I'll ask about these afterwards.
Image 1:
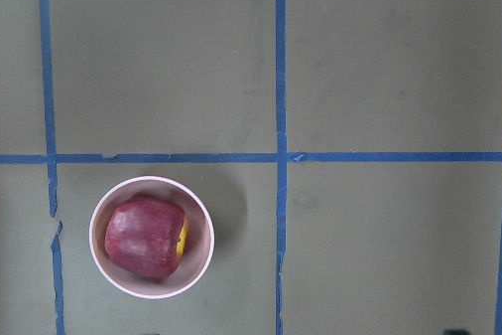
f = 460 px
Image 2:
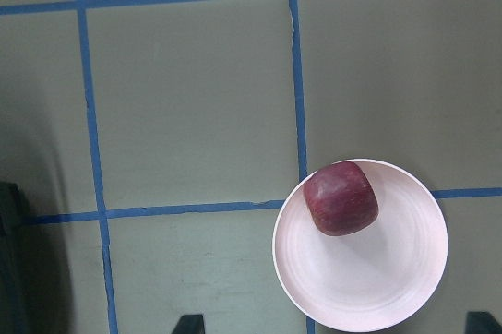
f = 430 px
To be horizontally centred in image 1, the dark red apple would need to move right.
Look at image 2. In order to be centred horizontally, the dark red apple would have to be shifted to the left.
